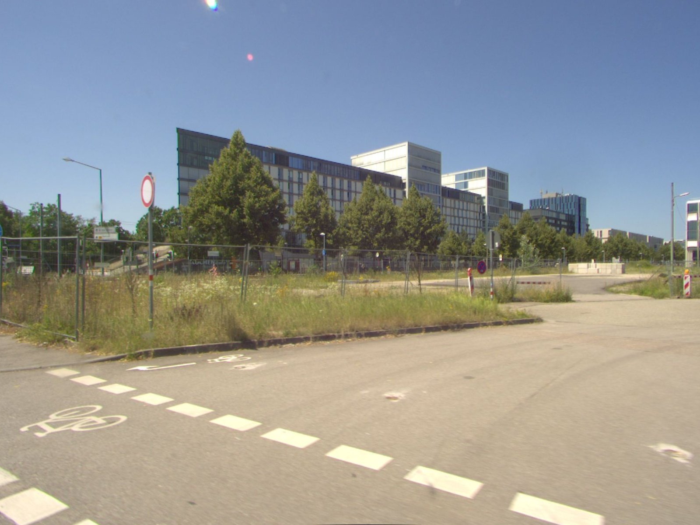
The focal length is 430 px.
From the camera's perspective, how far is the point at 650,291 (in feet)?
75.4

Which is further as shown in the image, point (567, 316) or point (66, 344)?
point (567, 316)

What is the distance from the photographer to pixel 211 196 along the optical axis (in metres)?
41.9

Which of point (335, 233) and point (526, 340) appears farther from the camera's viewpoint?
point (335, 233)

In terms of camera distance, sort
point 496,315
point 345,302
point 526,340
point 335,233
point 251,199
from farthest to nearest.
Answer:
point 335,233
point 251,199
point 496,315
point 345,302
point 526,340

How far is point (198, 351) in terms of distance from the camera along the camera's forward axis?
7980mm

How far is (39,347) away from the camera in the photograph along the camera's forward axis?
786 cm

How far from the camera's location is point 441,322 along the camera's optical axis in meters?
11.4

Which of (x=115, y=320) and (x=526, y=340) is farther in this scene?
(x=526, y=340)

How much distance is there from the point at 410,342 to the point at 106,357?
5677 millimetres

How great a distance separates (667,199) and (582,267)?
35.2 m

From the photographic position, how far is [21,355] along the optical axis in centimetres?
735

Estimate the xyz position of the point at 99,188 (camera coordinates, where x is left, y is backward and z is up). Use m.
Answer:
(21.57, -38.00, 6.12)

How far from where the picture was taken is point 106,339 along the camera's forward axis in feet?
25.4

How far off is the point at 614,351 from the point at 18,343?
442 inches

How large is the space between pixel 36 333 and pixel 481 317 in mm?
10511

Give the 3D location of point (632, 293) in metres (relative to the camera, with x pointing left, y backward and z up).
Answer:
(-16.47, -24.46, -1.75)

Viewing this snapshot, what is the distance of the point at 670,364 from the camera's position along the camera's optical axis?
22.8ft

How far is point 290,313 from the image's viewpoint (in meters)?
9.63

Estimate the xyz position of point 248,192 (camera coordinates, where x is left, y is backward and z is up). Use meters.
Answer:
(9.76, -41.90, 6.46)

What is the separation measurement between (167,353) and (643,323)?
12.5 m

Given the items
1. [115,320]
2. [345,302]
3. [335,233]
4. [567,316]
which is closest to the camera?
[115,320]

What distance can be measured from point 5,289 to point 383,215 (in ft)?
154
